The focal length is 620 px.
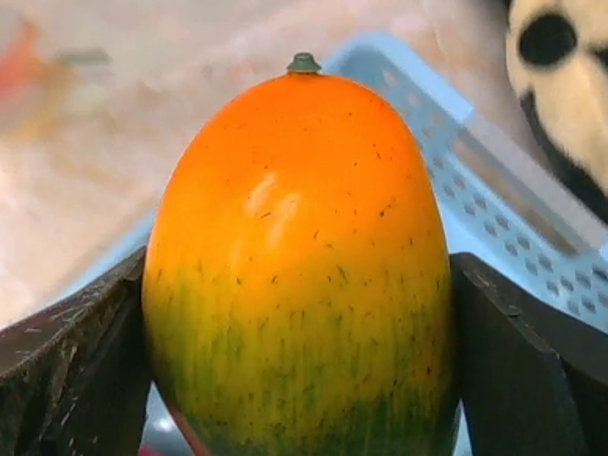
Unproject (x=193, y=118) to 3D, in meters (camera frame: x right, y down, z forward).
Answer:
(-0.063, -0.063, 0.352)

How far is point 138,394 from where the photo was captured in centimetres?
12.7

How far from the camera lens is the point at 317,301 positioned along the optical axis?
10.0 cm

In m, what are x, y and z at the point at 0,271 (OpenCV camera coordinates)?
(-0.160, 0.023, 0.332)

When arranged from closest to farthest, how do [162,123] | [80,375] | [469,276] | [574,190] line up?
[80,375] → [469,276] → [574,190] → [162,123]

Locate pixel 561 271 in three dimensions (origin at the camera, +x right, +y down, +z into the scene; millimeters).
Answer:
(128, 22, 302)

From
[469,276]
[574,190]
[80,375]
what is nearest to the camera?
[80,375]

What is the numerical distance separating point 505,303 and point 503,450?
2.6 cm

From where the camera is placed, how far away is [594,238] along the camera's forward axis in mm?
263

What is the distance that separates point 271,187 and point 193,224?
0.050 ft

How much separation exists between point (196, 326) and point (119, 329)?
0.061 feet

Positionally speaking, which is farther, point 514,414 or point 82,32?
point 82,32

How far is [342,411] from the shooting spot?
0.344 ft

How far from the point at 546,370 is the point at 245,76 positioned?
29.8cm

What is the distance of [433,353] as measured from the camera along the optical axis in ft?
0.37

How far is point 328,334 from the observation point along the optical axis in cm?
10.1

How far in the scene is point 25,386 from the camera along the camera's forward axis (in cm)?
7.9

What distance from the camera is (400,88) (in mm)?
285

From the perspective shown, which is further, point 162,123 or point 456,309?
point 162,123

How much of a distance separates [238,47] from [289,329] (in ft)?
0.95

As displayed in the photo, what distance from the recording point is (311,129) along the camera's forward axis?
0.358 ft

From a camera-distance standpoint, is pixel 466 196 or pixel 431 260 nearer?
pixel 431 260

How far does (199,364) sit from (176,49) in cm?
29.0
